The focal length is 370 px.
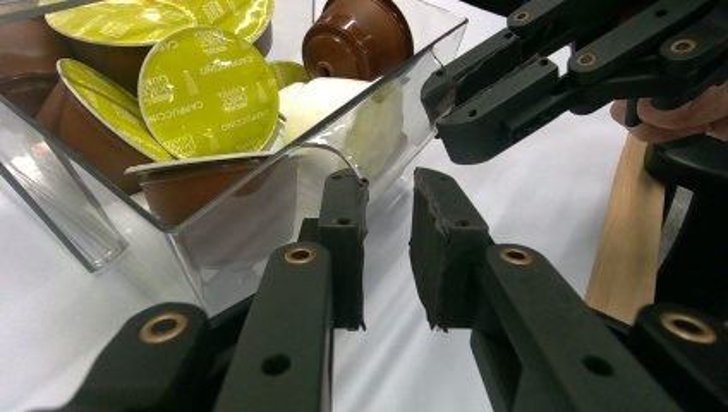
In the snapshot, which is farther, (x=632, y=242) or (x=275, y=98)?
(x=632, y=242)

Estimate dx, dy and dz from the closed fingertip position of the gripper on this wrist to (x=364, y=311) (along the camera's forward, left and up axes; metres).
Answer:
(0.063, 0.009, -0.044)

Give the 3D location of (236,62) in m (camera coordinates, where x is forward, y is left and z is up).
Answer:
(0.136, 0.046, 0.053)

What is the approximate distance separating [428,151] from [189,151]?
0.166 meters

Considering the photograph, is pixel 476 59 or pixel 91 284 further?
pixel 91 284

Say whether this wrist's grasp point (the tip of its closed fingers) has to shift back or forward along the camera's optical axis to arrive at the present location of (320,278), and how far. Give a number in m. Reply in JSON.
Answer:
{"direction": "back", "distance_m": 0.052}

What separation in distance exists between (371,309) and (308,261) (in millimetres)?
120

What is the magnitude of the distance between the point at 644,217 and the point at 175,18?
0.296 m

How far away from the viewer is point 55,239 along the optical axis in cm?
18.2

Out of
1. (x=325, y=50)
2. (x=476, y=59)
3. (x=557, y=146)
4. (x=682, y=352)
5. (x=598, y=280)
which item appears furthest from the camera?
(x=557, y=146)

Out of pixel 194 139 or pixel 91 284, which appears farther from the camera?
pixel 91 284

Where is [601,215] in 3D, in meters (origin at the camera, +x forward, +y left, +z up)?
(0.238, -0.155, -0.007)

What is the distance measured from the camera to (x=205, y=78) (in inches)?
5.19

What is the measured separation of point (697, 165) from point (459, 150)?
265 mm

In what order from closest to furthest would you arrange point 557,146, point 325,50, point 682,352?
point 682,352 → point 325,50 → point 557,146

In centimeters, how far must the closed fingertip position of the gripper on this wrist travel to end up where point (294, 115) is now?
5.2

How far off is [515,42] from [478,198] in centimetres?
11.7

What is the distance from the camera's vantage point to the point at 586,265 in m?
0.209

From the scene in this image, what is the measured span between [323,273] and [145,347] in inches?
1.05

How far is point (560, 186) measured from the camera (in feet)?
0.825

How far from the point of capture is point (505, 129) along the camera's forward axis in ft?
0.397

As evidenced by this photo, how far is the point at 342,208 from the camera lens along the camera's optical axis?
0.257 feet

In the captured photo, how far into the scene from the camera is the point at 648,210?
252 millimetres

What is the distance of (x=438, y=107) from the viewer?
0.133 m

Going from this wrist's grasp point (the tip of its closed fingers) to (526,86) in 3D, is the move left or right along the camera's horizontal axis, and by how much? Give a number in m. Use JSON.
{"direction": "right", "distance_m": 0.039}

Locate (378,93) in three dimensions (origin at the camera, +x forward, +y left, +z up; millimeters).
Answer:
(108, -5, 32)

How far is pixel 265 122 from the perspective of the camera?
0.456ft
